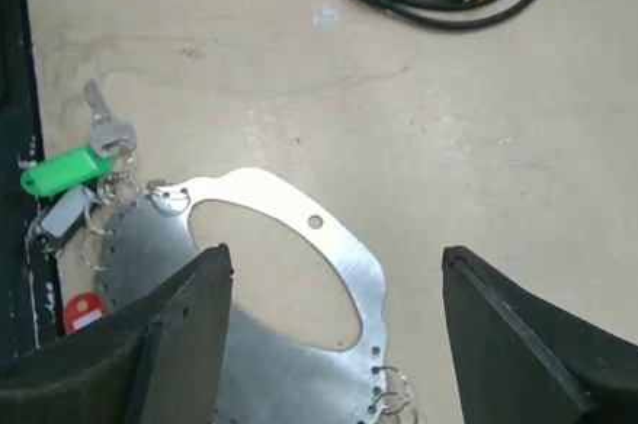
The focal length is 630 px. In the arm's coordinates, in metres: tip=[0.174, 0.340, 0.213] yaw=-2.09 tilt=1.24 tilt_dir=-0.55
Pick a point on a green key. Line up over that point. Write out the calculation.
Green key: at (79, 164)
Spot straight below the gripper: (314, 339)
Offset right in the picture: about -0.130 m
Offset up in the picture: about 0.088 m
Picture right, in the arm's axes = (cos(yaw), sin(yaw)) = (cos(-2.09), sin(-2.09)) = (-0.496, -0.868)
Picture up, in the arm's axes = (-sin(yaw), cos(yaw)) = (0.868, -0.496)
Move = offset right * picture right + offset up * picture up = -0.130 * (-0.496, -0.868) + 0.088 * (0.868, -0.496) = (0.141, 0.069) m
New position = tip + move = (0.174, 0.340) + (0.141, 0.069) = (0.315, 0.409) m
Length of the move = sqrt(0.141^2 + 0.069^2) = 0.157 m
Lined up before the move (within 0.02 m)? 0.157 >= 0.02, so no
